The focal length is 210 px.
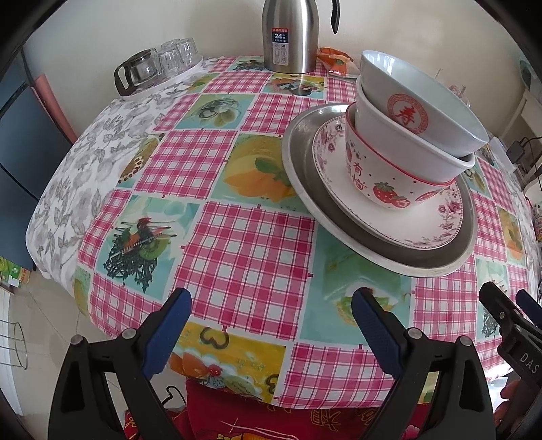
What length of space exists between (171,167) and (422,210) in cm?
31.7

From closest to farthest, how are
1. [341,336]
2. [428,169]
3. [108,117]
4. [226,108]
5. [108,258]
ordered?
[428,169], [341,336], [108,258], [226,108], [108,117]

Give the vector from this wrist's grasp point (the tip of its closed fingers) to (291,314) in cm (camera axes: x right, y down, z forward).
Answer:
(1.9, 3.7, 4.1)

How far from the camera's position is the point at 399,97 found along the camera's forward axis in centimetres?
8.0

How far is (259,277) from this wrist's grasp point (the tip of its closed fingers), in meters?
0.06

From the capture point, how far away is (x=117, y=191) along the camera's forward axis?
245 mm

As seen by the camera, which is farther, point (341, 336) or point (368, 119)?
point (341, 336)

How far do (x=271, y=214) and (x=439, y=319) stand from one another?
0.23 meters

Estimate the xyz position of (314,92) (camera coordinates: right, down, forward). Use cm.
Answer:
(8.4, -26.7, 32.5)

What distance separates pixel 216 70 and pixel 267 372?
60.1 cm

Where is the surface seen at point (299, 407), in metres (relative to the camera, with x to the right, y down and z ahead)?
(0.027, 0.156, 0.136)

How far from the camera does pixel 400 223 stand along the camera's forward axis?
0.555 ft

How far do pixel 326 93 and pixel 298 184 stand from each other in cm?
29.5

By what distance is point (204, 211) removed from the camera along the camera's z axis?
0.22 metres

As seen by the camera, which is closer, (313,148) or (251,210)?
(313,148)

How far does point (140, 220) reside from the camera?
0.722 ft

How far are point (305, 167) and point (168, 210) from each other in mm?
163

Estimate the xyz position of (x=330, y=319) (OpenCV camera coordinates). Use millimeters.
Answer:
(54, 77, 169)

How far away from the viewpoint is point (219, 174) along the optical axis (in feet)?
0.80

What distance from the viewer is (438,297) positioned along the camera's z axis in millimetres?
170

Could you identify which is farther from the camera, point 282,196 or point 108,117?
point 108,117

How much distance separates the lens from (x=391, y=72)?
4.44 inches

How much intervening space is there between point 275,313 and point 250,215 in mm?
103

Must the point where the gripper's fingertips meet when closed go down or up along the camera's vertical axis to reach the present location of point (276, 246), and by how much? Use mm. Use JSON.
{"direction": "up", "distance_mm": 21}

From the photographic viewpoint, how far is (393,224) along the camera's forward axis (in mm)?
168

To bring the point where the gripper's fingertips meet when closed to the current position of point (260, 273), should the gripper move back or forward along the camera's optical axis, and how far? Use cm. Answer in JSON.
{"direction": "forward", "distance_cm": 5.8}

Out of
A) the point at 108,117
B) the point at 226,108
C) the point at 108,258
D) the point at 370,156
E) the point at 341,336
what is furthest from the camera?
the point at 108,117
